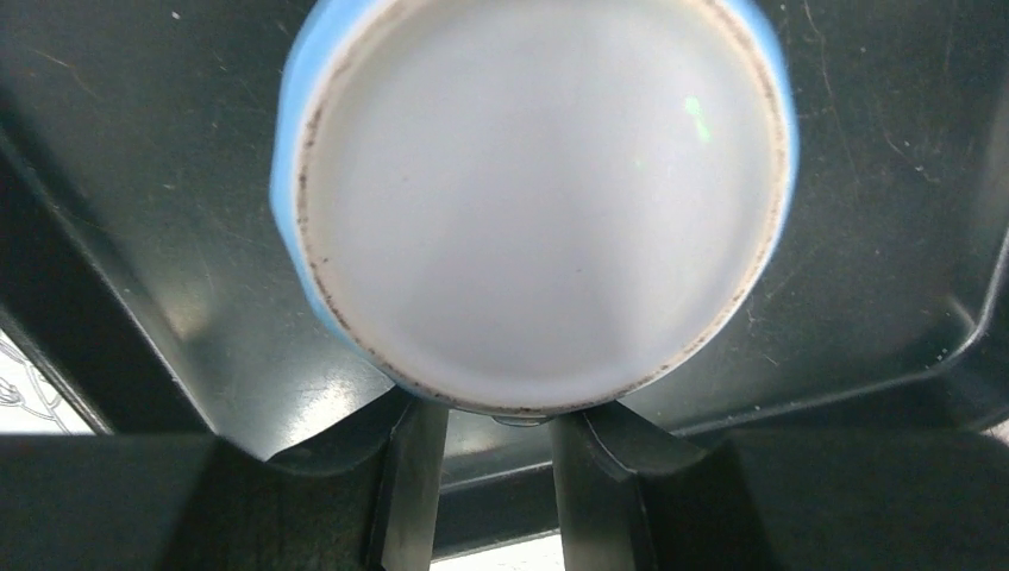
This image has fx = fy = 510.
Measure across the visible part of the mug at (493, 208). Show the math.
Actual span: about 7.5 cm
Endpoints: (273, 208), (787, 208)
Span in pixels = 787 - 273 = 514 px
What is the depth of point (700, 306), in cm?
8.1
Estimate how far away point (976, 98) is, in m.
0.163
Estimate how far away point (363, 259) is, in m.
0.072
